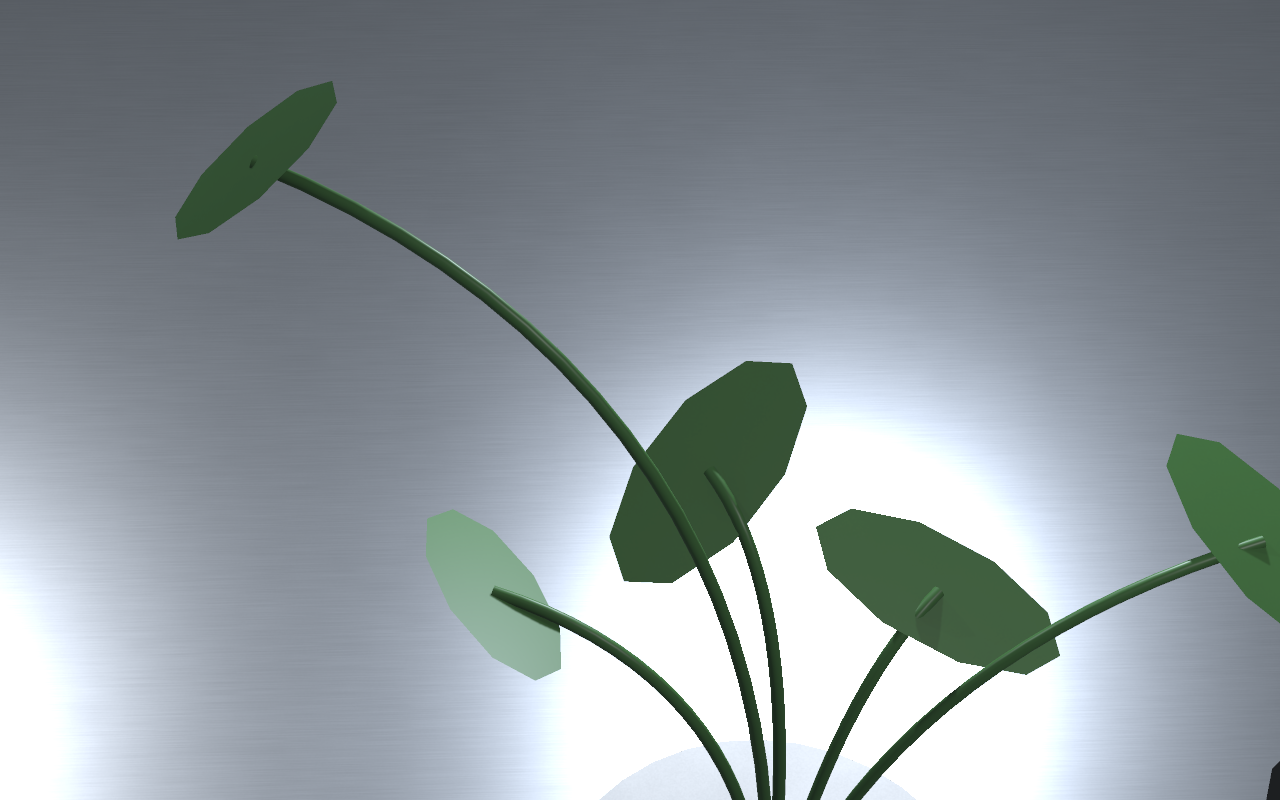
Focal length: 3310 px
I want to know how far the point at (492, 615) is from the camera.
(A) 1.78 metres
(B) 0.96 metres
B
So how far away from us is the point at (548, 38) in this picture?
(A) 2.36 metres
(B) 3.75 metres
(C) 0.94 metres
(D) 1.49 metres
D
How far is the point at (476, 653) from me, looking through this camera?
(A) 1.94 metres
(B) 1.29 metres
B
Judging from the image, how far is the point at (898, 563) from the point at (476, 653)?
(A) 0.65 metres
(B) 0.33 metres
B
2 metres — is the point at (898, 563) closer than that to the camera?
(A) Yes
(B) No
A
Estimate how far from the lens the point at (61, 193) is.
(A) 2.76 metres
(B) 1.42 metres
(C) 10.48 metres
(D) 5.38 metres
B
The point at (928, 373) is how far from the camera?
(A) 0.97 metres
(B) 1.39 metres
B
